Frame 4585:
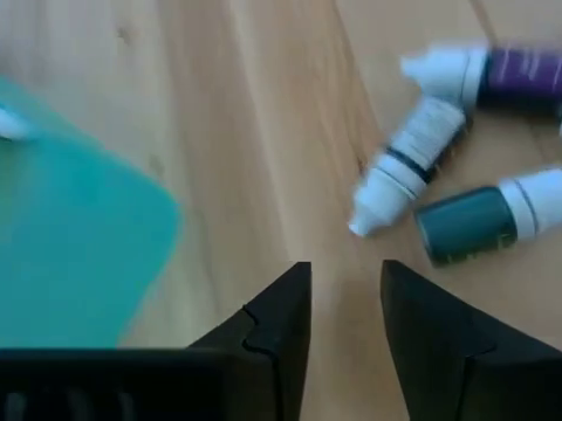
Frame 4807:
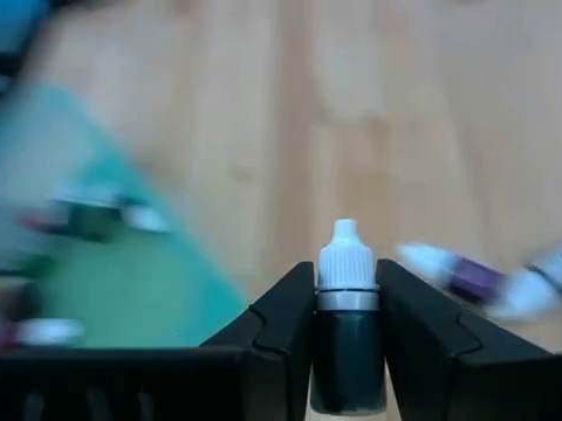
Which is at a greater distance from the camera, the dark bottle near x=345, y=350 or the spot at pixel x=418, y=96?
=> The spot at pixel x=418, y=96.
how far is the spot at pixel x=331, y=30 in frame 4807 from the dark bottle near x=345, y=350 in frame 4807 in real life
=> 277 millimeters.
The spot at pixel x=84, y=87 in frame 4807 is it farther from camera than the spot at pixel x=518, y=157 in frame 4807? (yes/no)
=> Yes.
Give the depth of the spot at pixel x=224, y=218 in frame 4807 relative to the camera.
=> 258 millimeters.
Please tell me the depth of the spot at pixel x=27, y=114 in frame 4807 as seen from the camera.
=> 429 millimeters.
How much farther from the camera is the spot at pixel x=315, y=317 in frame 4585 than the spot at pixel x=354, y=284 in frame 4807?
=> 37 millimeters.
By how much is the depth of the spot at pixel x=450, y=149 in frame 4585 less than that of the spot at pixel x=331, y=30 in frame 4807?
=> 190 millimeters.
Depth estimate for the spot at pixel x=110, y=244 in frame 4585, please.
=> 171 millimeters.
